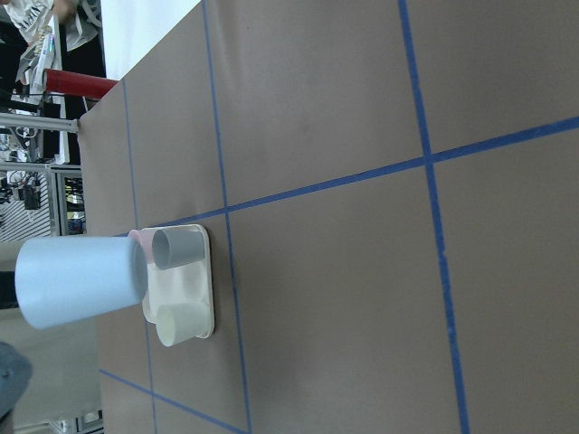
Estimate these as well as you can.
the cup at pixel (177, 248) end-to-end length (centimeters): 9.9
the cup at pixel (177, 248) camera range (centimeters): 74.5
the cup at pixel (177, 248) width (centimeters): 6.8
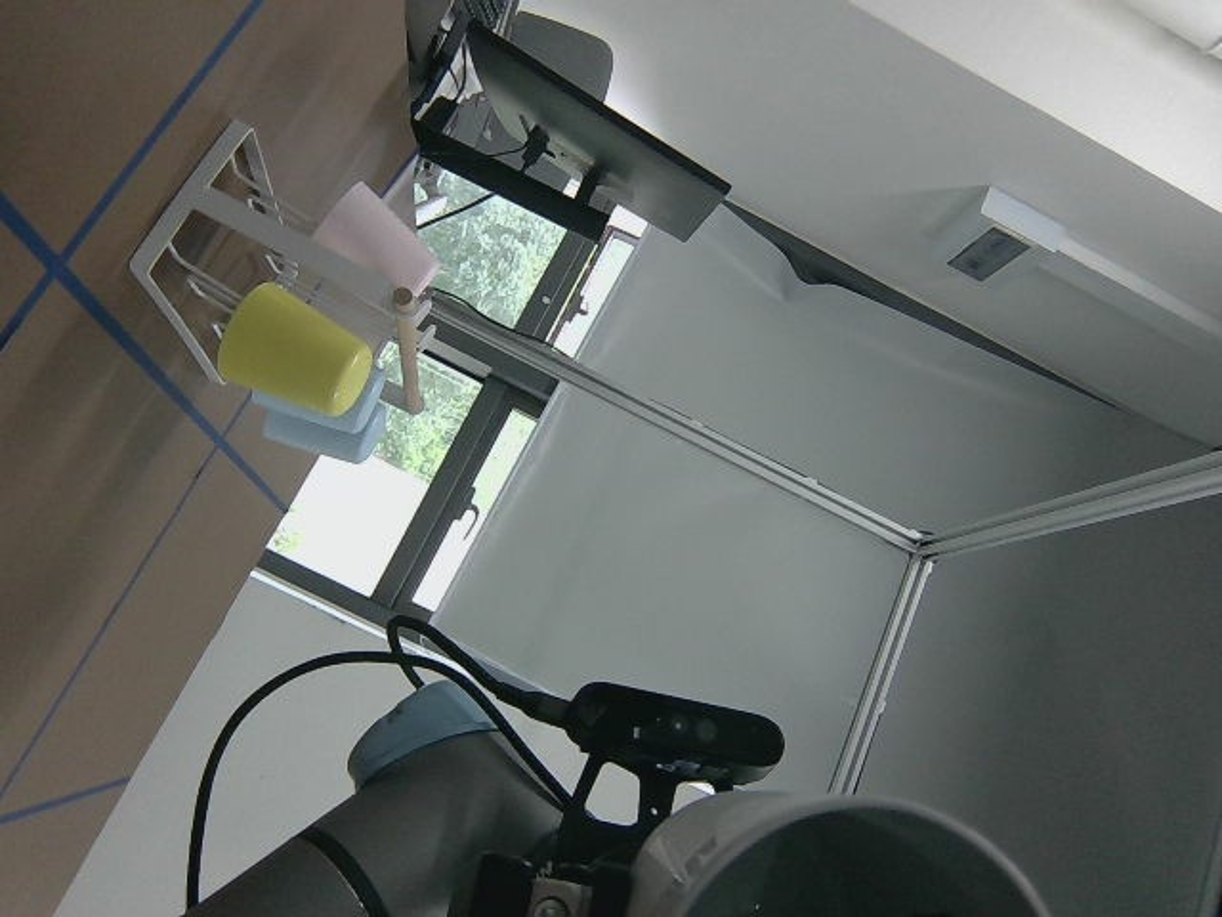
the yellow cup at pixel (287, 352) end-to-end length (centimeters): 9.6
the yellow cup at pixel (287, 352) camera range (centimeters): 59.3
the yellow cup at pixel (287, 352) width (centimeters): 6.5
